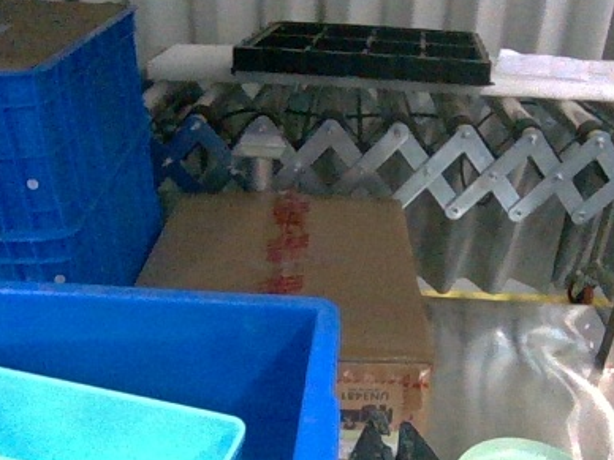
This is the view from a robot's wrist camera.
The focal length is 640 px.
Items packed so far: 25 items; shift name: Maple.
Camera-to-cardboard box at (295, 275) range? (in cm)
=> 87.1 cm
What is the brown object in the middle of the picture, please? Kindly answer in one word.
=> Box
Tell me the distance from the viewpoint to the spot at (371, 407). (in cm)
=> 75.3 cm
I need to know which is nearer the camera, the spot at (322, 43) or the spot at (443, 435).
=> The spot at (443, 435)
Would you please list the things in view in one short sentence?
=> In view are blue plastic containers, a cardboard box, a black divided tray, a metal lattice frame, a light turquoise item and a pale green rounded object.
Report the depth value at the spot at (242, 280). (in cm)
=> 85.8 cm
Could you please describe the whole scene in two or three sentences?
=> The view shows a cluttered work or storage area with blue plastic containers on the left and a cardboard box with red markings in the middle. Behind them is a metal expanding lattice frame with a black divided tray resting above it. A pale green rounded object is partly visible at the bottom edge, and there is shiny, wrinkled material on the right.
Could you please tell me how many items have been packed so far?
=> So far, 25 items have been packed.
